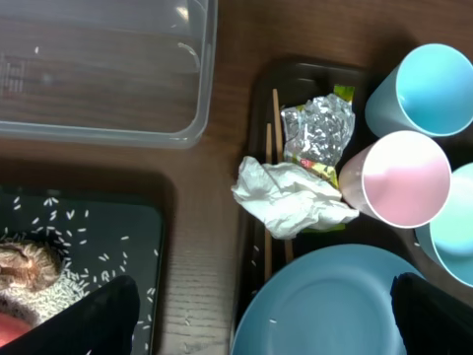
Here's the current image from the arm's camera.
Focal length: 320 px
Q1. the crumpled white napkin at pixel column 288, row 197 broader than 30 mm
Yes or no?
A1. yes

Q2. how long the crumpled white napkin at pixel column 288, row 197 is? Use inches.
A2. 3.9 in

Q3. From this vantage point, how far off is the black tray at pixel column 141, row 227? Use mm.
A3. 303 mm

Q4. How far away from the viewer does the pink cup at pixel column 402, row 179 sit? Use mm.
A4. 295 mm

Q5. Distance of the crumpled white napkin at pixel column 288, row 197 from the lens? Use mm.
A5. 290 mm

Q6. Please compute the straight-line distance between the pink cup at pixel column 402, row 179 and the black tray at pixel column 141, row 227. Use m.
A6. 0.248 m

